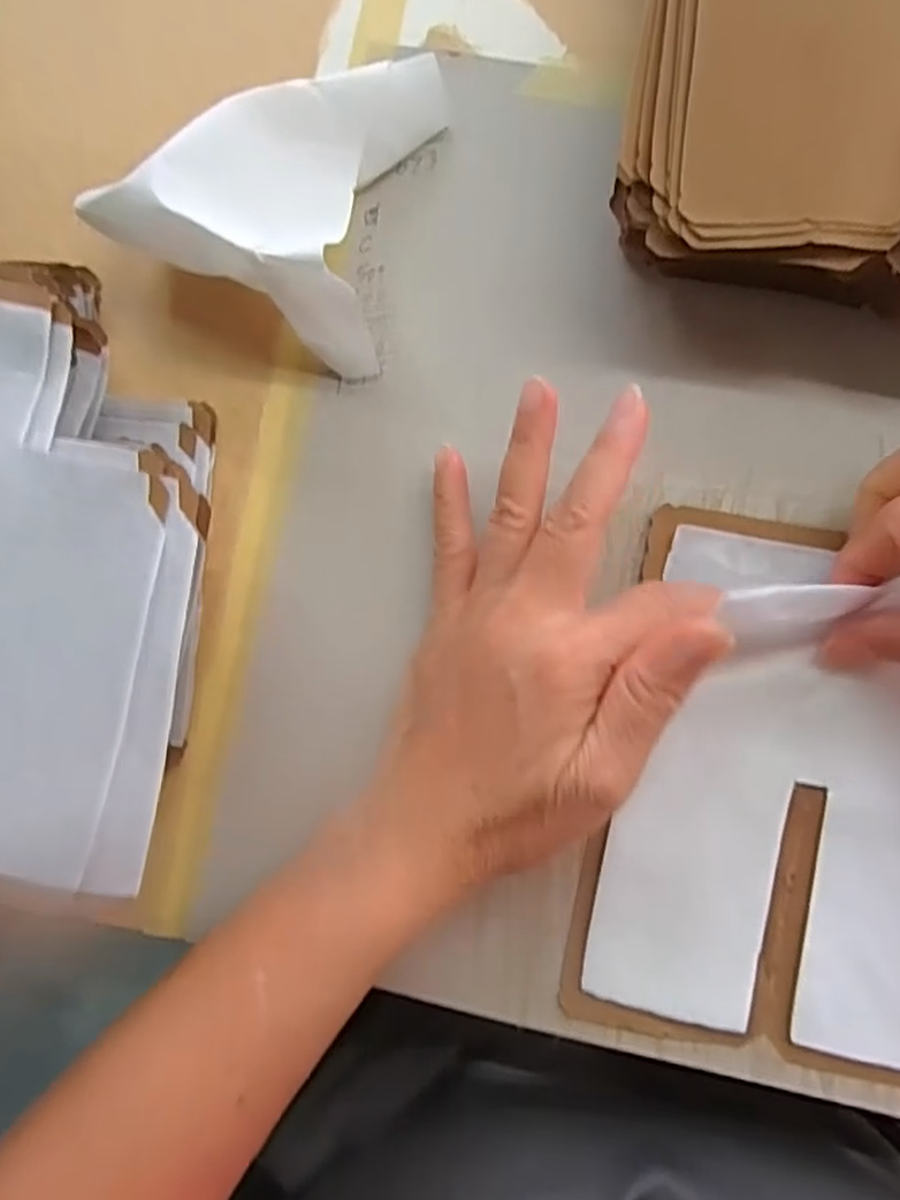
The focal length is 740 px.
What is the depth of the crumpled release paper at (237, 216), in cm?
27.7
